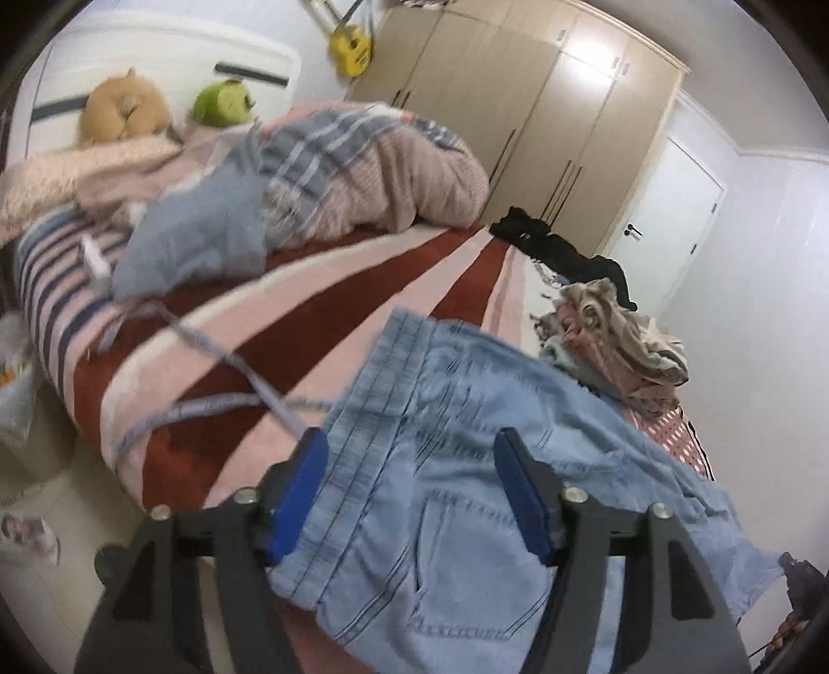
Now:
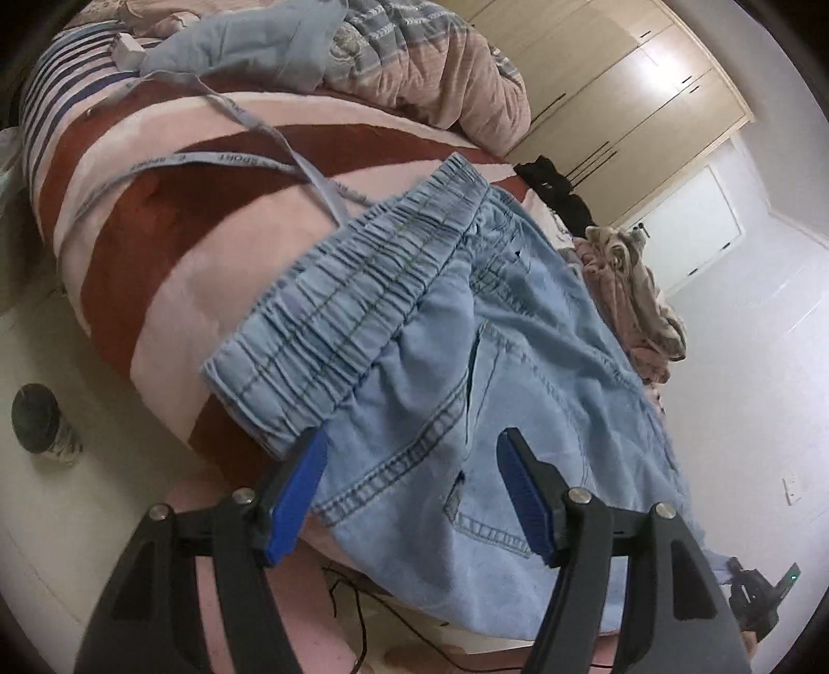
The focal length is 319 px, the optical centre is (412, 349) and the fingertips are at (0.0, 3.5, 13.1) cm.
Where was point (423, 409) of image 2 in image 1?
[382, 573]
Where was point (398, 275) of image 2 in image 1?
[353, 479]
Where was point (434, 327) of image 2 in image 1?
[382, 516]
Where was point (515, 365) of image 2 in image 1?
[460, 515]
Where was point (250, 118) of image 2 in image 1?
[216, 351]
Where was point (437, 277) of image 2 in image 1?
[382, 470]
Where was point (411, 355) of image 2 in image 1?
[369, 539]
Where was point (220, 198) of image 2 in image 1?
[218, 444]
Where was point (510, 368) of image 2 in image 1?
[455, 519]
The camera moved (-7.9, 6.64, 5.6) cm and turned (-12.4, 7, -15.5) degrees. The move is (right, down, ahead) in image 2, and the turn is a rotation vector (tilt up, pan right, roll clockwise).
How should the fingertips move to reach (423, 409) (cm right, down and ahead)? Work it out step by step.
In image 1: (382, 573)
Lens distortion: too large to triangulate
Depth ~ 13.1 cm
Right of the camera = (x - centre x) * depth / focal length = (423 - 412) * 13.1 / 319 = 0.5 cm
Down from the camera = (y - centre y) * depth / focal length = (409 - 349) * 13.1 / 319 = 2.5 cm
Offset = (right, down, depth) - fingertips = (0.5, 2.5, 13.1) - (0.0, 3.5, 13.1) = (0.5, -1.0, 0.0) cm
Between the fingers? yes
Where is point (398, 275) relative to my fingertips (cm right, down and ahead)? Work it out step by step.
In image 1: (353, 479)
Lens distortion: too large to triangulate
Depth ~ 15.9 cm
Right of the camera = (x - centre x) * depth / focal length = (398 - 412) * 15.9 / 319 = -0.7 cm
Down from the camera = (y - centre y) * depth / focal length = (275 - 349) * 15.9 / 319 = -3.7 cm
Offset = (right, down, depth) - fingertips = (-0.7, -3.7, 15.9) - (0.0, 3.5, 13.1) = (-0.7, -7.2, 2.8) cm
Between the fingers? no
